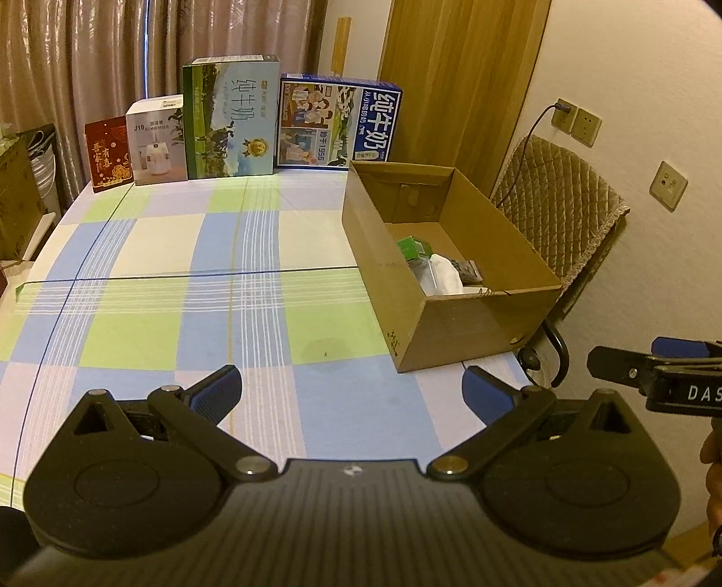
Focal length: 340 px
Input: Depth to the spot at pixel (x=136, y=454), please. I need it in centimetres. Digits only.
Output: 5.4
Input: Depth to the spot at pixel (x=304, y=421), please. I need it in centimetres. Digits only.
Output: 34.8
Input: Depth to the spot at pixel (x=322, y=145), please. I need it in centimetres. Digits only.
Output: 76.0
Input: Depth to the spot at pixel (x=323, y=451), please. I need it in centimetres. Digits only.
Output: 32.5
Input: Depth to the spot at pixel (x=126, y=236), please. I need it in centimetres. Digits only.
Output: 52.2
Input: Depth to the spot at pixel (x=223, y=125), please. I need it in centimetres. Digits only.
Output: 62.8
